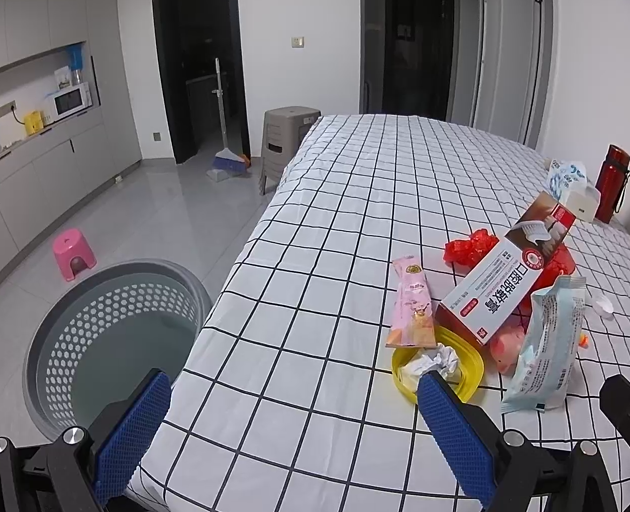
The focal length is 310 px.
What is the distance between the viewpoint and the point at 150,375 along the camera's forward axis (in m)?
0.09

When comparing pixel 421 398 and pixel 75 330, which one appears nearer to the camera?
pixel 421 398

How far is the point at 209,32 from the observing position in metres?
2.44

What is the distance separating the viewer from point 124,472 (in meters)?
0.06

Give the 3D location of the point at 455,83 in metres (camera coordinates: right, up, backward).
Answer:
(1.532, 1.897, -2.706)

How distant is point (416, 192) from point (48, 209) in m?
2.63

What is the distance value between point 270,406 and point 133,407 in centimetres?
14.9

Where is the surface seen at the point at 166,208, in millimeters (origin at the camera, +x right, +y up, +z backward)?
(-1065, 364, -2020)

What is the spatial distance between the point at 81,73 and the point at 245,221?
85.66 inches

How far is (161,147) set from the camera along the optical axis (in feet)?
8.81

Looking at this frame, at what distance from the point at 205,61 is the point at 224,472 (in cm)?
350.0

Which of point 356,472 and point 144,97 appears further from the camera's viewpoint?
point 144,97

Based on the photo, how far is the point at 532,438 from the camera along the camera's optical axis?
0.551 ft

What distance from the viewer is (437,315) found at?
0.25m

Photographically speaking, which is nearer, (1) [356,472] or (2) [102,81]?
(1) [356,472]

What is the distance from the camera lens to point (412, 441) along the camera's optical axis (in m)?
0.18

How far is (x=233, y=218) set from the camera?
1.88 metres

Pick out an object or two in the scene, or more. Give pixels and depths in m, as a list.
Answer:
- pink stool [74, 253]: 1.391 m
- pink sachet [413, 309]: 0.236 m
- broom [227, 161]: 2.251 m
- grey stool [287, 140]: 1.703 m
- grey perforated basket [114, 341]: 0.391 m
